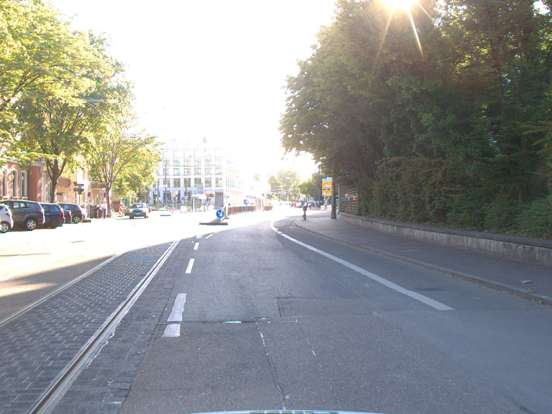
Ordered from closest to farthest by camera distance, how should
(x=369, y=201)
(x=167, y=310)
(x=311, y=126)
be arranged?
(x=167, y=310) → (x=311, y=126) → (x=369, y=201)

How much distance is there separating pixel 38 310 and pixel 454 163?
524 inches

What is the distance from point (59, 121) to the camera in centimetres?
3710

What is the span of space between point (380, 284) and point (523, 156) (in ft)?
20.6

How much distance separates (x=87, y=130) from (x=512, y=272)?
3322 centimetres

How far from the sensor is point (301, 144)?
3837 cm

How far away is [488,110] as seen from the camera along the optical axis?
15317mm

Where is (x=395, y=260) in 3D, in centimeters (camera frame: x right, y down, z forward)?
(337, 143, 1573)

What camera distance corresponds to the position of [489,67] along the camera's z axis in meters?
13.5

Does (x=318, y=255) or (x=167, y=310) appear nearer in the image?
(x=167, y=310)

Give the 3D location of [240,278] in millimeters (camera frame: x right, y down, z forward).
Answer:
(-739, 1416, 11523)

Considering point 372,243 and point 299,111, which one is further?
point 299,111

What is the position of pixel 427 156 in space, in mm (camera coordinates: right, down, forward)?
(6059, -1930, 22325)

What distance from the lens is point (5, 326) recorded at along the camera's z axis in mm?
7228

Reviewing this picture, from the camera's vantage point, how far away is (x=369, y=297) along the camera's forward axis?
31.0 feet

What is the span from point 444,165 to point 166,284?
42.9 ft

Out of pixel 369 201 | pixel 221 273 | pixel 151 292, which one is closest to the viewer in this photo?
pixel 151 292

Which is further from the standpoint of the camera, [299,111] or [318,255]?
[299,111]

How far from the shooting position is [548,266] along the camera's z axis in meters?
12.6

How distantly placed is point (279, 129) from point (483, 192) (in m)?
16.2

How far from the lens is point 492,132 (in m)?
17.3

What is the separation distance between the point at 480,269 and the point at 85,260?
401 inches

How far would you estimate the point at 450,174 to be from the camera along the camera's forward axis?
65.7ft
